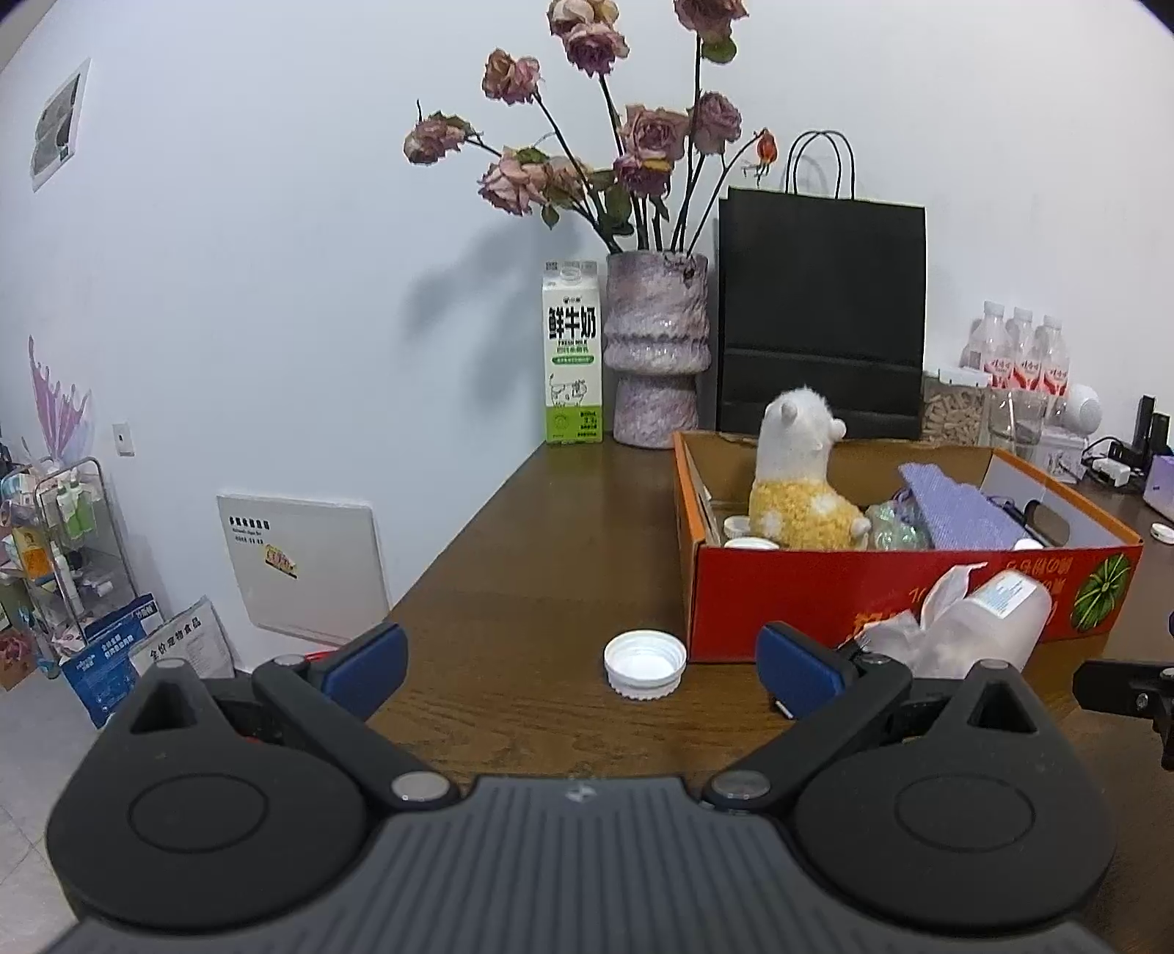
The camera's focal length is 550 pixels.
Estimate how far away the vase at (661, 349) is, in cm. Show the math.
Physical span ~ 12.5 cm
Edge pixels: (605, 349), (708, 349)
Span in pixels = 708 - 605 = 103 px
Depth = focal length * physical span / span in pixels = 550 * 12.5 / 103 = 66.7 cm
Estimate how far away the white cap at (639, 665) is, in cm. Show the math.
Physical span ~ 4.0 cm
Edge pixels: (604, 665), (684, 665)
Span in pixels = 684 - 604 = 80 px
Depth = focal length * physical span / span in pixels = 550 * 4.0 / 80 = 27.5 cm
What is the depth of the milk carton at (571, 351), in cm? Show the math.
Physical span ~ 7.1 cm
Edge pixels: (544, 352), (601, 351)
Span in pixels = sqrt((601 - 544)**2 + (352 - 351)**2) = 57 px
Depth = focal length * physical span / span in pixels = 550 * 7.1 / 57 = 68.5 cm
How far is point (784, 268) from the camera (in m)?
0.580
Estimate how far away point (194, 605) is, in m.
1.109
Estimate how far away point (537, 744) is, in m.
0.232
